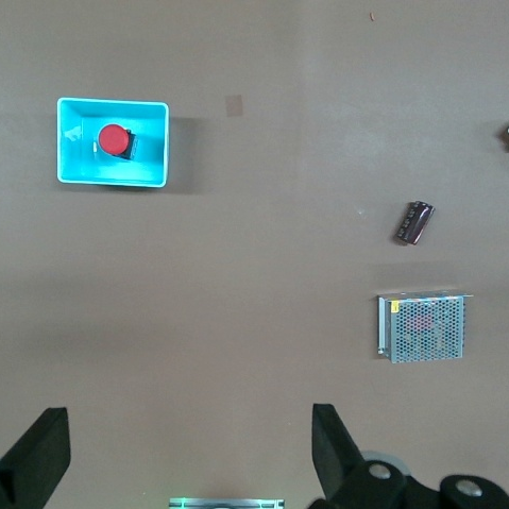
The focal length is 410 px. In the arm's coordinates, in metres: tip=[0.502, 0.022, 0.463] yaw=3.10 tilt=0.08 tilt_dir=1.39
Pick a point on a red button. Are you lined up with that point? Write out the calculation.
Red button: at (113, 138)
Where the gripper would land: (215, 250)
Offset right in the image ≈ -0.125 m
Offset up in the image ≈ 0.158 m
Image right, in the arm's axes = (cos(yaw), sin(yaw)) = (cos(3.10), sin(3.10)) = (-0.999, 0.042)
Image up, in the arm's axes = (-sin(yaw), cos(yaw)) = (-0.042, -0.999)
Move = offset right × image right + offset up × image up = -0.125 × (-0.999, 0.042) + 0.158 × (-0.042, -0.999) = (0.118, -0.163) m
Goal = tip + move = (0.502, 0.022) + (0.118, -0.163) = (0.620, -0.141) m
Length of the move = √(0.118² + (-0.163)²) = 0.201 m
Lined up (within 0.02 m)? 0.201 ≥ 0.02, so no
